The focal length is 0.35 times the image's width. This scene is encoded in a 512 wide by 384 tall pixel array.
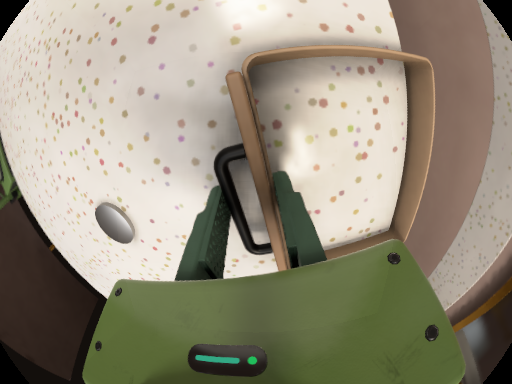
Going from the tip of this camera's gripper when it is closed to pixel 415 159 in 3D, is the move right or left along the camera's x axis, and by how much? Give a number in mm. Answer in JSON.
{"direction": "right", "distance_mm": 159}

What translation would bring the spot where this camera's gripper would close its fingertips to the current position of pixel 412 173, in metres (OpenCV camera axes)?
(0.162, -0.011, -0.014)

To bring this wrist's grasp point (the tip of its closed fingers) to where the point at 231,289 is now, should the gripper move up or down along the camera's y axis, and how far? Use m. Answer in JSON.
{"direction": "down", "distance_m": 0.034}

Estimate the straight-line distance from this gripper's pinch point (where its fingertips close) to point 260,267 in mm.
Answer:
116

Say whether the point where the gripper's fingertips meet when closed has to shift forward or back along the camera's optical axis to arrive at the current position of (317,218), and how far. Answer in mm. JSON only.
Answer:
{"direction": "forward", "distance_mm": 21}

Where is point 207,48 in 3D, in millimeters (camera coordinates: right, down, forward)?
(-33, -97, 91)

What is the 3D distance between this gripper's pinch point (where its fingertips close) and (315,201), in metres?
0.061

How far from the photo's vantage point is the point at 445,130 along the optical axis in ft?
1.184

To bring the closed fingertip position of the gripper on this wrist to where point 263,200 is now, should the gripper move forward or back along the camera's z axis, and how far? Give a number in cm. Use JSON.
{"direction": "back", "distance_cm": 4.1}

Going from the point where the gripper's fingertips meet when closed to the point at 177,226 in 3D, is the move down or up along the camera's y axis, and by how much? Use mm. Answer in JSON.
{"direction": "down", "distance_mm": 43}

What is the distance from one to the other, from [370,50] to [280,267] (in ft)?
0.568

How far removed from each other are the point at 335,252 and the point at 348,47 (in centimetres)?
19.6

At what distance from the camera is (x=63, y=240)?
199 millimetres

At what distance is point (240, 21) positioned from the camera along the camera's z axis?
0.266ft

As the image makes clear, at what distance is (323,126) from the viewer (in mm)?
122

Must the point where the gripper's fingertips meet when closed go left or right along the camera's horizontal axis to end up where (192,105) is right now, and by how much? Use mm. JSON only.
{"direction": "left", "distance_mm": 41}

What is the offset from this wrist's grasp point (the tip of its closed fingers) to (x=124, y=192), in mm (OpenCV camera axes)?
(-129, 8, 1)

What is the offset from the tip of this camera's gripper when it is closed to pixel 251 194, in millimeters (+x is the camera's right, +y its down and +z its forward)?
(0, 9, 5)

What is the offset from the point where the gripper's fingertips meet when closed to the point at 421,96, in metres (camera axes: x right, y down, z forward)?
(0.145, -0.074, -0.057)

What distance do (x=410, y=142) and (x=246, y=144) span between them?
0.162 meters
